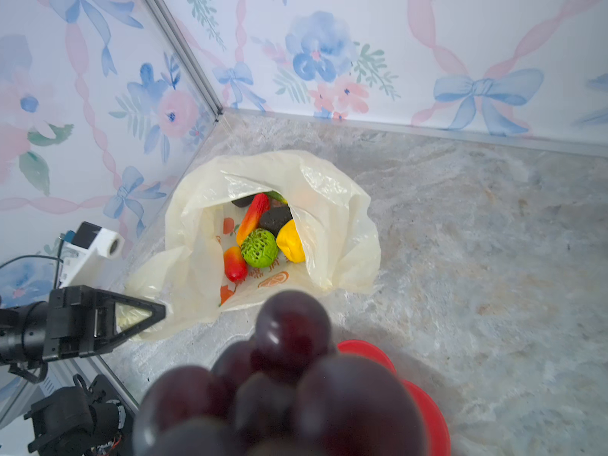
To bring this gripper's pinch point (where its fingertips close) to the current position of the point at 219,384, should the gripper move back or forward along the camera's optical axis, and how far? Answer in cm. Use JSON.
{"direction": "back", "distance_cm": 1.9}

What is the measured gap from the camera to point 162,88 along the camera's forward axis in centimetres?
65.8

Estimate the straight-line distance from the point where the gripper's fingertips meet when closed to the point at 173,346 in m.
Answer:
0.499

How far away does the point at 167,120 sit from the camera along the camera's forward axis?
696 mm

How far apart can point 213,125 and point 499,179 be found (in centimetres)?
72.8

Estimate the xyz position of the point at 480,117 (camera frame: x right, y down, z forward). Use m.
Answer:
(0.325, -0.195, 0.542)

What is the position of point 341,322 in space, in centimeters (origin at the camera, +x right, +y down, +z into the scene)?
(5.8, 15.0, 44.6)

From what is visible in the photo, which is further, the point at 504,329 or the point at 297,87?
the point at 297,87

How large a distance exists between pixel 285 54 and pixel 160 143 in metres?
0.417

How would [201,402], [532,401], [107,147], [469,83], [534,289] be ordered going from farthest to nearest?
[107,147] → [469,83] → [534,289] → [532,401] → [201,402]

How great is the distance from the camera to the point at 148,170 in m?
0.678

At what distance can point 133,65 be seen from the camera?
580 millimetres

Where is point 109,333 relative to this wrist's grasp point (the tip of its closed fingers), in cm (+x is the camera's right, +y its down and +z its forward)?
(-20.1, 6.1, 16.3)

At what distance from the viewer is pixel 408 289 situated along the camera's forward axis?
1.471 ft

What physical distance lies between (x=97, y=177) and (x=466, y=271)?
0.790m

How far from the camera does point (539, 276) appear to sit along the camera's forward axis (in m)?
0.423

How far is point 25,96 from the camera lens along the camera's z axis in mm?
412

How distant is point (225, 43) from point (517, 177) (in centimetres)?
66.5

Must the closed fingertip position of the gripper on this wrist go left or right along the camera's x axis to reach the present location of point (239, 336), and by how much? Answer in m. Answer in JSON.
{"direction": "left", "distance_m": 0.108}

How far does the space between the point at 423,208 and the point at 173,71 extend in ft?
2.352

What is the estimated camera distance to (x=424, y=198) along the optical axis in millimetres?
512

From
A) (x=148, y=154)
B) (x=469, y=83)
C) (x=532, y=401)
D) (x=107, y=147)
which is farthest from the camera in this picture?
(x=148, y=154)

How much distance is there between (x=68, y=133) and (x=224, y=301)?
49.0 cm

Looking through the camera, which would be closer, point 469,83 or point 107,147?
point 469,83

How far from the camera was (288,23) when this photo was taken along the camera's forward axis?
0.522m

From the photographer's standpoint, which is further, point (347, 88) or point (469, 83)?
point (347, 88)

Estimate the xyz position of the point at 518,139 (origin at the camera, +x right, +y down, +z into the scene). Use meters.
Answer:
(0.376, -0.148, 0.526)
